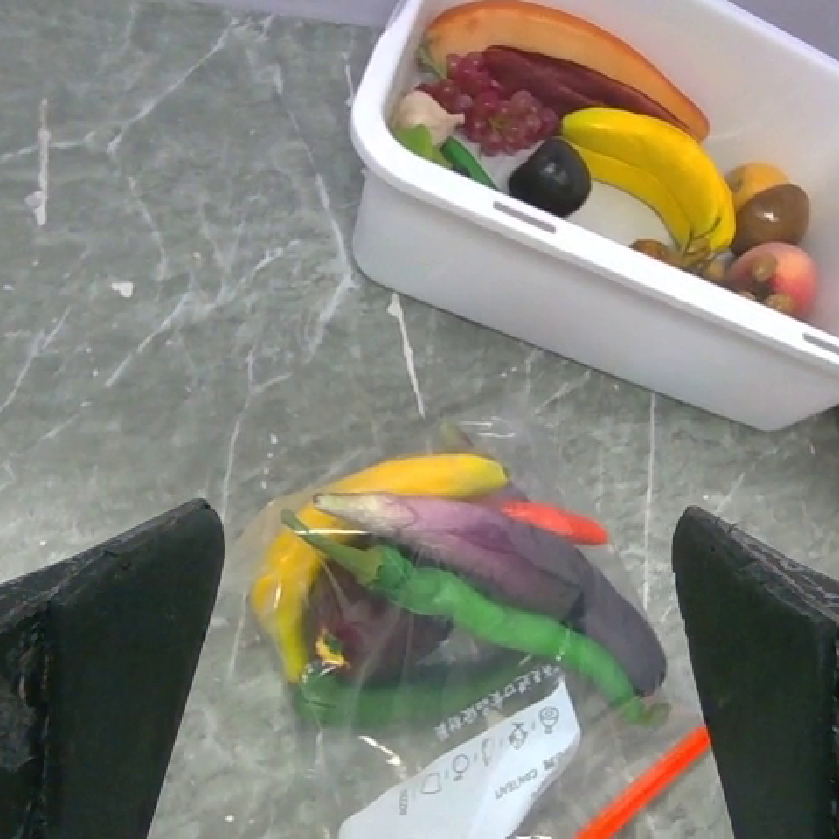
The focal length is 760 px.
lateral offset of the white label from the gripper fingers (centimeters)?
That's 0.3 centimeters to the right.
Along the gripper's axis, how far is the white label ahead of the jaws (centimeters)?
Roughly 1.3 centimeters ahead of the tips.
